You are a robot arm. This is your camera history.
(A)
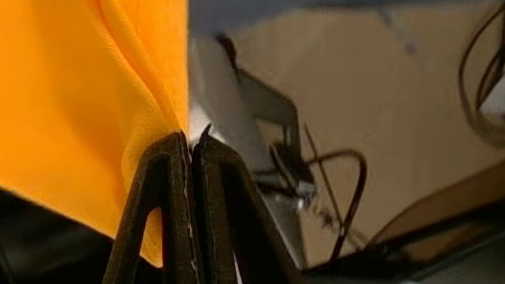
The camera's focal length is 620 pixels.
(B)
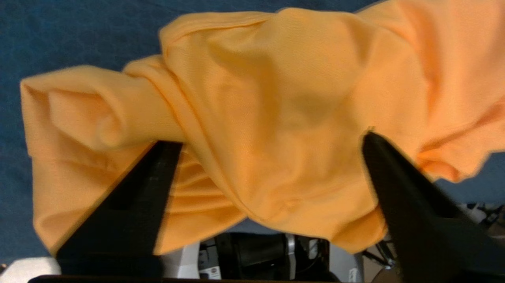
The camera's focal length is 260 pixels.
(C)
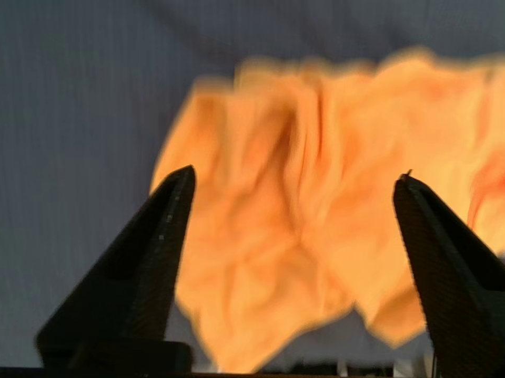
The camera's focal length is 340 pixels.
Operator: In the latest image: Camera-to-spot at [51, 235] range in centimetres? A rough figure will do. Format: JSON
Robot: {"result_cm": 19}
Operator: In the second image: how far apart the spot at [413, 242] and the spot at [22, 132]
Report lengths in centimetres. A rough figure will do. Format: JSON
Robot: {"result_cm": 17}
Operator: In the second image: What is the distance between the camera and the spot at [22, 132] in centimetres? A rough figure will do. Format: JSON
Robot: {"result_cm": 12}
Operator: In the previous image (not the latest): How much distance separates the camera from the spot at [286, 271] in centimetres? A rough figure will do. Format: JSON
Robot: {"result_cm": 68}
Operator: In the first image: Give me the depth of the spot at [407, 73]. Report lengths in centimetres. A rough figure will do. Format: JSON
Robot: {"result_cm": 105}
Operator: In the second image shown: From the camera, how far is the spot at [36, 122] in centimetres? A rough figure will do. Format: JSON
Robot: {"result_cm": 11}
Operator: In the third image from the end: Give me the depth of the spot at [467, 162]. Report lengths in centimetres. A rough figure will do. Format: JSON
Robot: {"result_cm": 120}
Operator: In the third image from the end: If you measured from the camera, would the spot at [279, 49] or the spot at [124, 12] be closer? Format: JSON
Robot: {"result": "spot at [124, 12]"}
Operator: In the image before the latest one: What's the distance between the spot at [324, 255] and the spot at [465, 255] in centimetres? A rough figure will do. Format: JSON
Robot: {"result_cm": 67}
